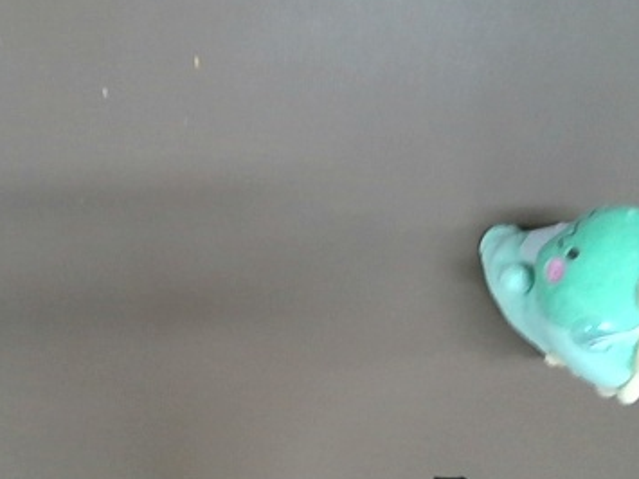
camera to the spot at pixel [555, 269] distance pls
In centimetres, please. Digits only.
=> 48.4
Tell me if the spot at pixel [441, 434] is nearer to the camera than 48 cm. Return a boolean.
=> False
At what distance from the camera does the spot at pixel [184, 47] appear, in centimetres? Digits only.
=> 58.0
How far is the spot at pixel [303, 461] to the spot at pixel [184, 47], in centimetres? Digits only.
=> 39.7
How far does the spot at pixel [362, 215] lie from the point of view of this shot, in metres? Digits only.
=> 0.616
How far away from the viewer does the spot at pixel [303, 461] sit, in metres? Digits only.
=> 0.667
